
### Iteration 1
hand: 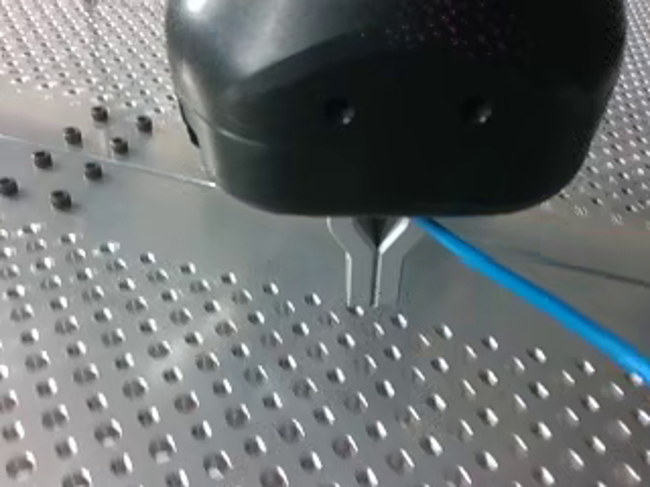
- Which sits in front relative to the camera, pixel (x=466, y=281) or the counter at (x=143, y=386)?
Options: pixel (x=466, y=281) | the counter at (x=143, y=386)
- the counter at (x=143, y=386)
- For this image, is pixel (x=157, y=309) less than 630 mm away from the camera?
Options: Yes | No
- Yes
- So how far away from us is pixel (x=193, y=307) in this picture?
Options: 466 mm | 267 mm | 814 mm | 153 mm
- 267 mm
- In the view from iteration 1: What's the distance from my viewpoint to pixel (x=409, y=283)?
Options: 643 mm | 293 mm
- 293 mm

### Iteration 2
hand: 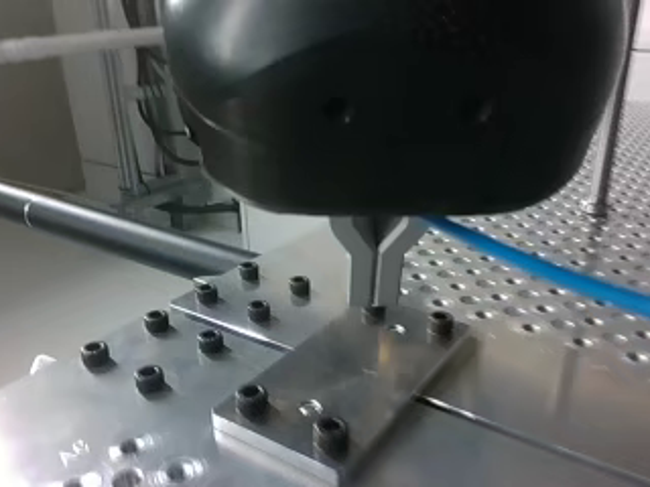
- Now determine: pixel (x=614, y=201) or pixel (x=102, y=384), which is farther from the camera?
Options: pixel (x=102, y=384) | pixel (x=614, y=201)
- pixel (x=614, y=201)
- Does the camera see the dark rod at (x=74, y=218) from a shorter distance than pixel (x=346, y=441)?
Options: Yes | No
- No
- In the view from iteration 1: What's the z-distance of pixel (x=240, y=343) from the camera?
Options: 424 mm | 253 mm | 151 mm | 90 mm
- 253 mm
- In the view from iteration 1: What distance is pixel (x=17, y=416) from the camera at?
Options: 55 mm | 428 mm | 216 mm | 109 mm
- 216 mm
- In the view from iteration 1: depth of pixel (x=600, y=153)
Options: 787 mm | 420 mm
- 420 mm
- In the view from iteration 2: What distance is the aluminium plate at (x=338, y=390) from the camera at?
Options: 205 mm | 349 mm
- 205 mm
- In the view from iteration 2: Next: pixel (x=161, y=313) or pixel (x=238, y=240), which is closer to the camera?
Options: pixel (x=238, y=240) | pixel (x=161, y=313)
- pixel (x=161, y=313)
